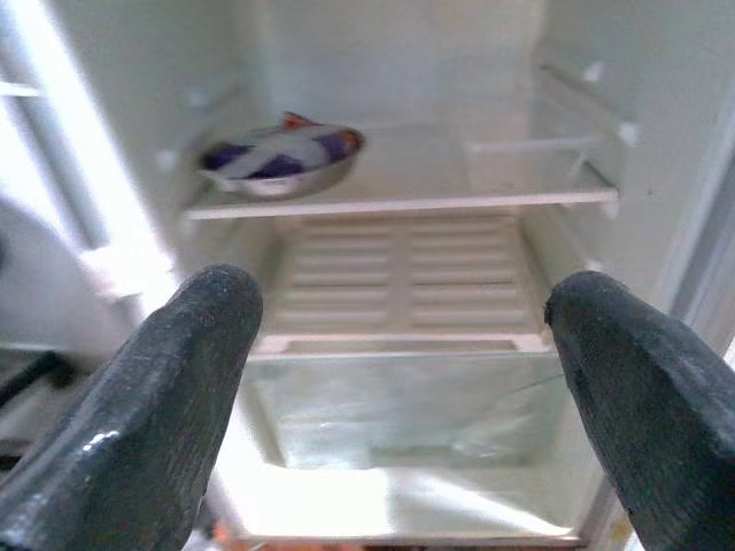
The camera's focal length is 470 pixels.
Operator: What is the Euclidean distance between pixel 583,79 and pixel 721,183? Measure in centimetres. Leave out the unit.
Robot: 20.3
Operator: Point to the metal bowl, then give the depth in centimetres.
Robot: 280,187, 40.2 cm
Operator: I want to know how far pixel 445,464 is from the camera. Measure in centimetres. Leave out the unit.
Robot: 62.1
